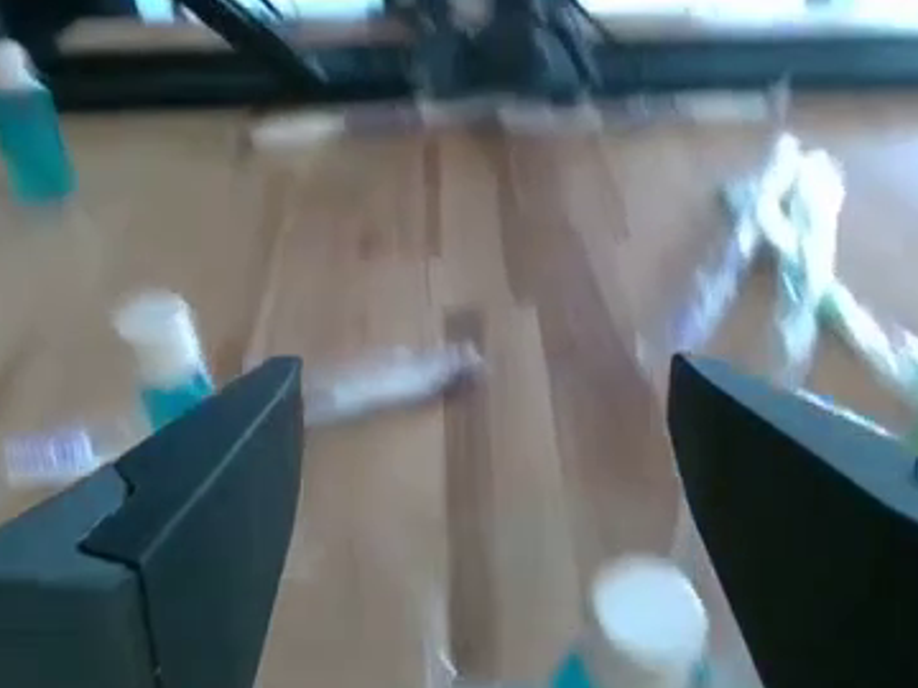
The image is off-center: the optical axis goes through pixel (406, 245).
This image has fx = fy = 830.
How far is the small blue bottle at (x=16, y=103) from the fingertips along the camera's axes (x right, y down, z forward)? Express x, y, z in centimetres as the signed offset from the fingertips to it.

[-23.1, -9.3, 33.5]

